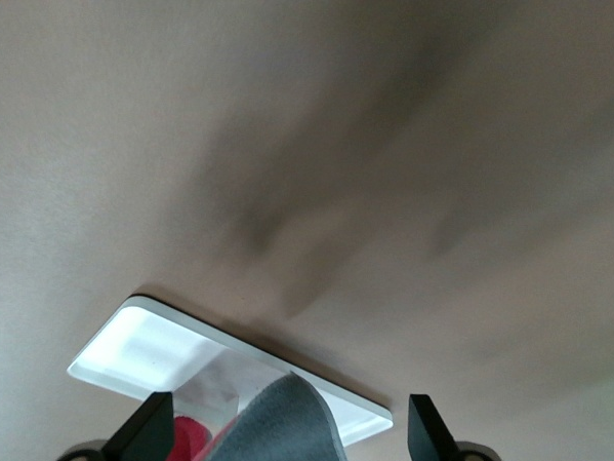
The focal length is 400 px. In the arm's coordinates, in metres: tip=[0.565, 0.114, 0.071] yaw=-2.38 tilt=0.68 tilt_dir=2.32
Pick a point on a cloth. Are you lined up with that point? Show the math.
Cloth: at (285, 445)
Spot straight below the gripper: (299, 264)
Offset right in the picture ≈ -0.010 m
Offset up in the picture ≈ -0.082 m
Picture right, in the arm's axes = (cos(yaw), sin(yaw)) = (cos(-2.38), sin(-2.38)) = (-0.724, -0.690)
Picture up, in the arm's axes = (-sin(yaw), cos(yaw)) = (0.690, -0.724)
Move = offset right * picture right + offset up * picture up = -0.010 * (-0.724, -0.690) + (-0.082) * (0.690, -0.724) = (-0.049, 0.066) m
New position = tip + move = (0.565, 0.114) + (-0.049, 0.066) = (0.516, 0.180) m
Distance to move = sqrt((-0.049)^2 + 0.066^2) = 0.082 m
Lined up (within 0.02 m)? 0.082 >= 0.02, so no
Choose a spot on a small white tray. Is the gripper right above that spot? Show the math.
Small white tray: at (151, 349)
Spot straight below the gripper: (299, 264)
Offset right in the picture ≈ -0.105 m
Offset up in the picture ≈ -0.077 m
Picture right, in the arm's axes = (cos(yaw), sin(yaw)) = (cos(-2.38), sin(-2.38)) = (-0.724, -0.690)
Picture up, in the arm's axes = (-sin(yaw), cos(yaw)) = (0.690, -0.724)
Move = offset right * picture right + offset up * picture up = -0.105 * (-0.724, -0.690) + (-0.077) * (0.690, -0.724) = (0.023, 0.128) m
New position = tip + move = (0.565, 0.114) + (0.023, 0.128) = (0.588, 0.242) m
Distance to move = sqrt(0.023^2 + 0.128^2) = 0.130 m
Lined up (within 0.02 m)? 0.130 >= 0.02, so no
